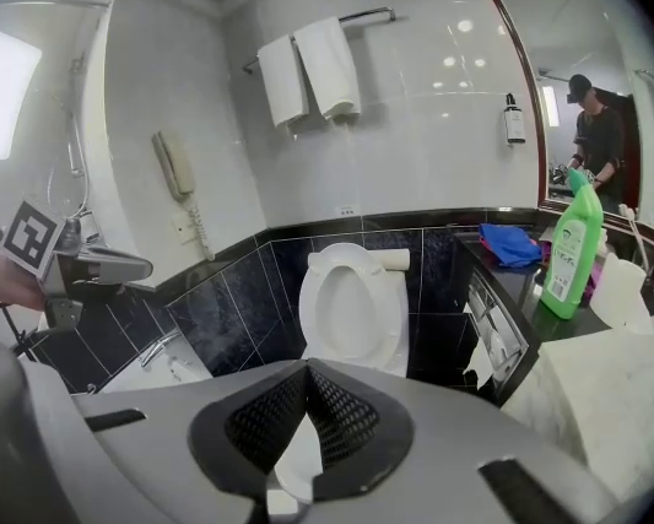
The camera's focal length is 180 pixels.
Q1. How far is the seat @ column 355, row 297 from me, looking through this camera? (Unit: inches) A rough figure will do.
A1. 24 inches or so.

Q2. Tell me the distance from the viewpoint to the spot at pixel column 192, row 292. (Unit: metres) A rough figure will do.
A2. The camera is 0.50 metres from the spot at pixel column 192, row 292.

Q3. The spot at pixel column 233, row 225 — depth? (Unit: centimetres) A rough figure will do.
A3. That's 68 centimetres.

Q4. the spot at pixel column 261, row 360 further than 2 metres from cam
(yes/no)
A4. no

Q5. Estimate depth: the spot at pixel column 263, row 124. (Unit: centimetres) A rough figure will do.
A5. 66 centimetres, roughly.

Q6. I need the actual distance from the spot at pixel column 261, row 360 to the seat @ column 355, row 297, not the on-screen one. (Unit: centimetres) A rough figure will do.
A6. About 58 centimetres, straight-line.

